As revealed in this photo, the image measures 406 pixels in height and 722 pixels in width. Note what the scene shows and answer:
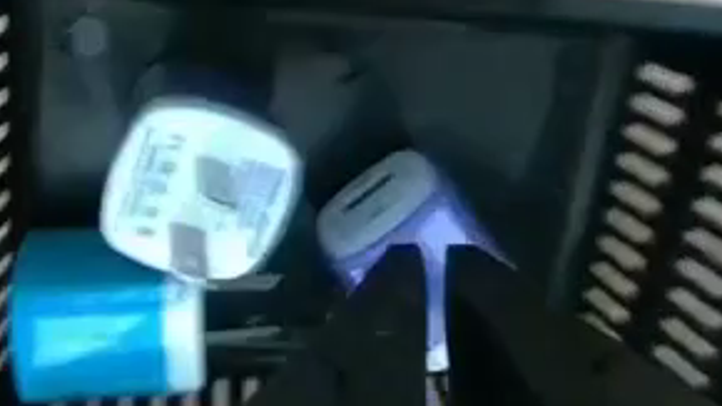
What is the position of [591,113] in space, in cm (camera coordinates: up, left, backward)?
(2.1, -5.3, -18.6)

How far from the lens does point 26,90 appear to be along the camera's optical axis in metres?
0.159

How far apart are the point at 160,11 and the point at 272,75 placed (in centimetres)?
2.6

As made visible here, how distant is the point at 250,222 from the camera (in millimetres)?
141

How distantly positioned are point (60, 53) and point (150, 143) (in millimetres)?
40

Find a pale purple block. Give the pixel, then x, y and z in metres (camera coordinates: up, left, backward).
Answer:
(387,212), at (-0.002, -0.005, -0.166)

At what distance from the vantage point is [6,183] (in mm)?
157

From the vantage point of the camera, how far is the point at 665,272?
0.177 meters

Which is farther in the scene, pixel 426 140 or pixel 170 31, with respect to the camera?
pixel 426 140

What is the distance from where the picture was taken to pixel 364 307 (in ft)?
0.278

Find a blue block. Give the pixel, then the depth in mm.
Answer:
(108,344), 151 mm

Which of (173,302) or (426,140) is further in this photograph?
(426,140)

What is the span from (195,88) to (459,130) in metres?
0.064

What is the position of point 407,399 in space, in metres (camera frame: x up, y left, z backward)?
(-0.016, -0.004, -0.066)

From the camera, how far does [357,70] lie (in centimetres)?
17.1

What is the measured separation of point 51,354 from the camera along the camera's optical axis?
0.149m

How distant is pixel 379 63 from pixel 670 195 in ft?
0.225

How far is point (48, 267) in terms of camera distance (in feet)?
0.494
